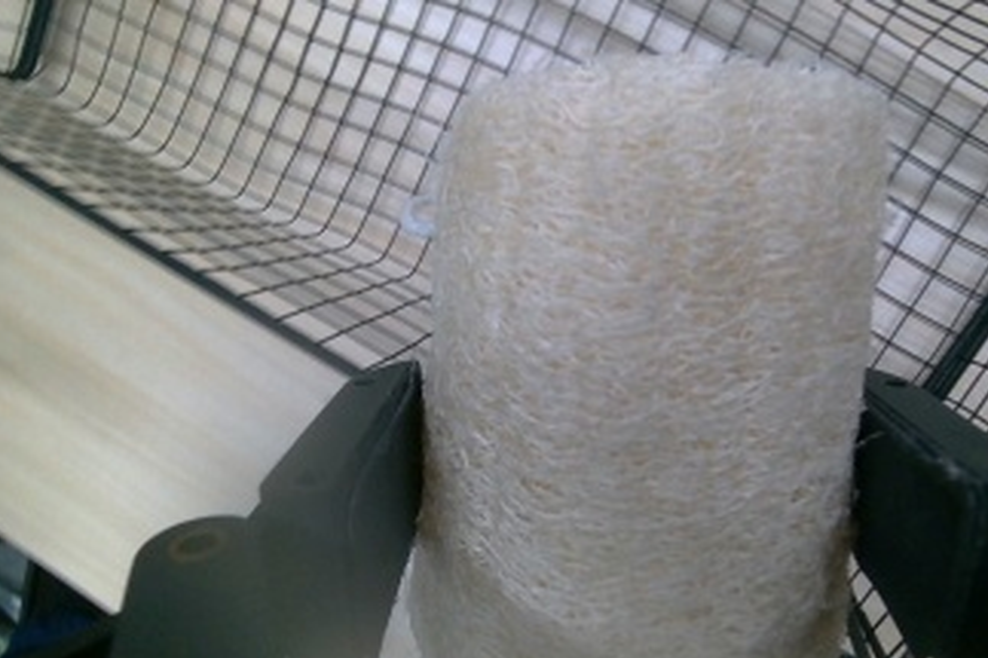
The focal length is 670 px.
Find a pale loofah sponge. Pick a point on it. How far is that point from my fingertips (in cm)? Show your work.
Where the fingertips would meet: at (614, 405), depth ≈ 11.2 cm
Pale loofah sponge: at (659, 197), depth ≈ 6.5 cm
Ahead = object depth - fingertip depth = 6.5 - 11.2 = -4.7 cm
Right of the fingertips ≈ 0.1 cm
Down from the fingertips ≈ -2.3 cm
Distance = √(ahead² + right² + down²) = √((-4.7)² + 0.1² + (-2.3)²) = 5.2 cm
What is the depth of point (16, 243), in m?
0.29
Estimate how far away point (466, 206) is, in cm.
7.3
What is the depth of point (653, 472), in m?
0.07
